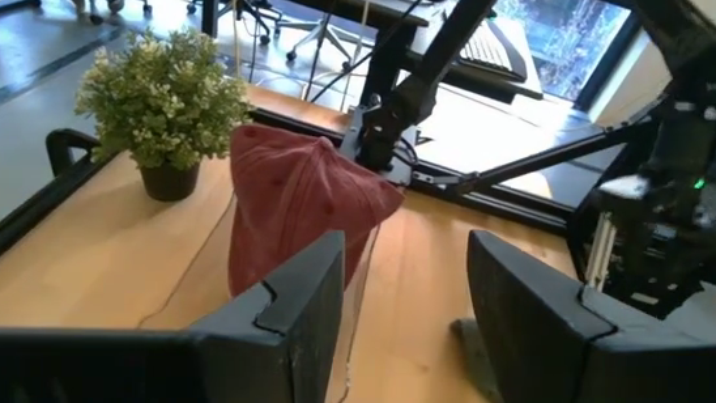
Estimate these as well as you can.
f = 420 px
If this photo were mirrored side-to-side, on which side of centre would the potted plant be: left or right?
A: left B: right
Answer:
B
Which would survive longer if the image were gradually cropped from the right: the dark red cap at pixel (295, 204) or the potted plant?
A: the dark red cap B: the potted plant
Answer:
B
